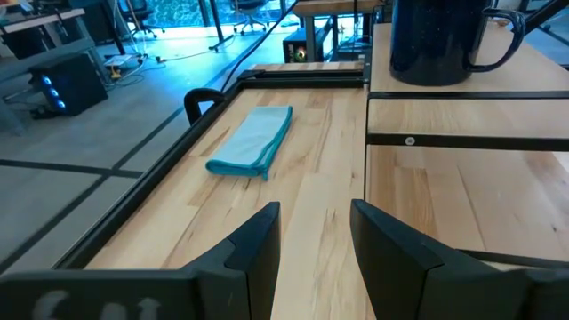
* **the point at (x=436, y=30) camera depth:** 0.27 meters
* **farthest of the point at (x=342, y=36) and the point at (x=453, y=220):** the point at (x=342, y=36)
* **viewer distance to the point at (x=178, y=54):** 4.16 meters
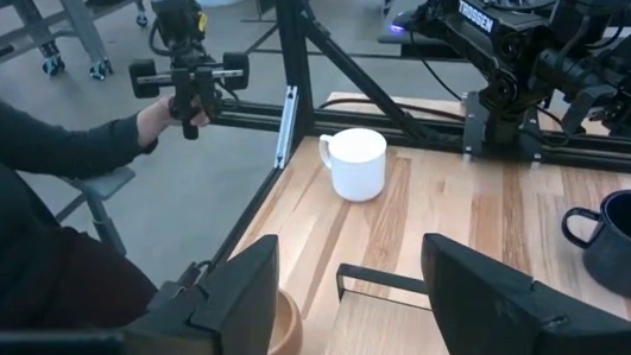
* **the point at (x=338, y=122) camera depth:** 0.78 meters
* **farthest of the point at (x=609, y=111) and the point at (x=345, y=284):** the point at (x=609, y=111)
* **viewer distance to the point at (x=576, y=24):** 0.46 meters
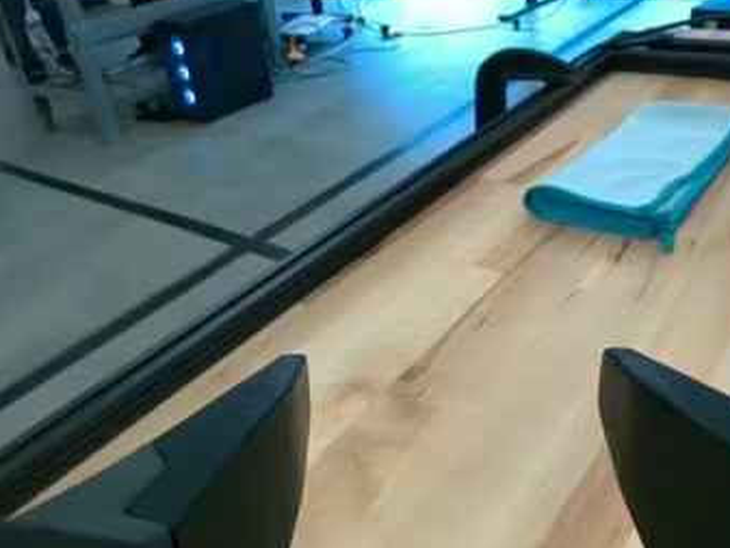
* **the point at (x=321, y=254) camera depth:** 0.45 meters
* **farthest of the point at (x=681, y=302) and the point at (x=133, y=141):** the point at (x=133, y=141)
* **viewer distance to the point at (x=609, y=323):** 0.37 meters
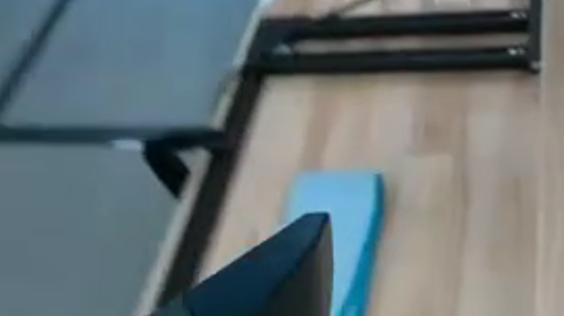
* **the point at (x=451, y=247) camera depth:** 0.59 meters
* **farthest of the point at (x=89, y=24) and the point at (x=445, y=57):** the point at (x=89, y=24)
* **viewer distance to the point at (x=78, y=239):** 1.86 meters
